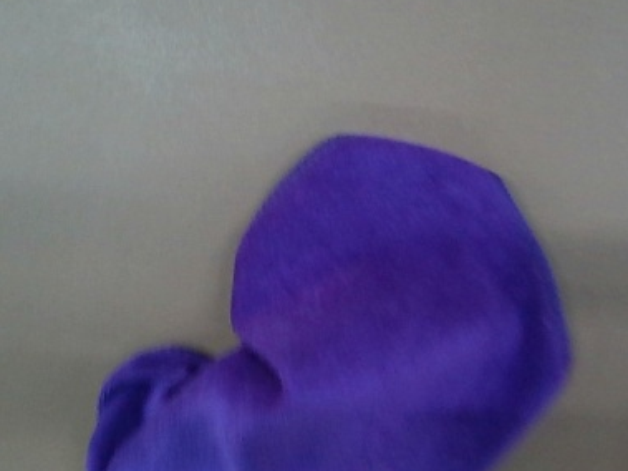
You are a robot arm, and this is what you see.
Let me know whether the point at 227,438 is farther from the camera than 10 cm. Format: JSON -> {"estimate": true}
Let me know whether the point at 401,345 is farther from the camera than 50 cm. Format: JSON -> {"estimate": false}
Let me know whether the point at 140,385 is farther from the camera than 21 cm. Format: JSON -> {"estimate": true}
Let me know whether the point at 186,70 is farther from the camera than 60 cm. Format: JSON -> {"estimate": false}
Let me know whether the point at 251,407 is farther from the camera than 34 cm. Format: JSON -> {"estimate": false}
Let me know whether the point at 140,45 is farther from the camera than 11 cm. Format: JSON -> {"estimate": true}
